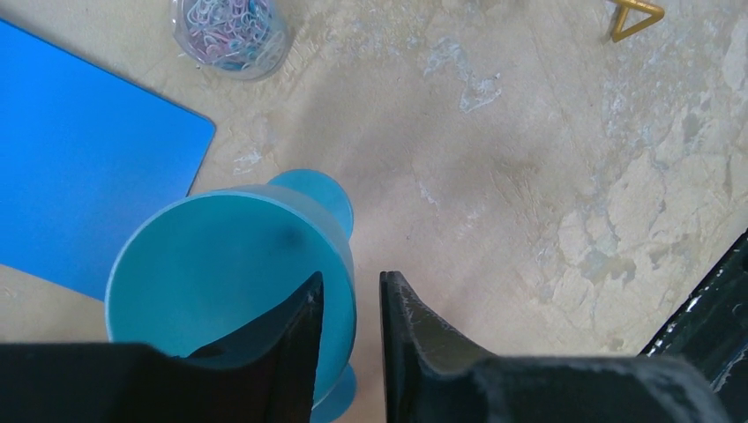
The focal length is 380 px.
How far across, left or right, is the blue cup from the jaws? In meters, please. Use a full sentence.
With respect to the gripper tips, the lateral displacement of the blue cup is 0.066 m to the left.

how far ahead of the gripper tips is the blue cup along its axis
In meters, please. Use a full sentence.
The forward distance from the fingertips along the gripper's pointing direction to the blue cup is 0.018 m.

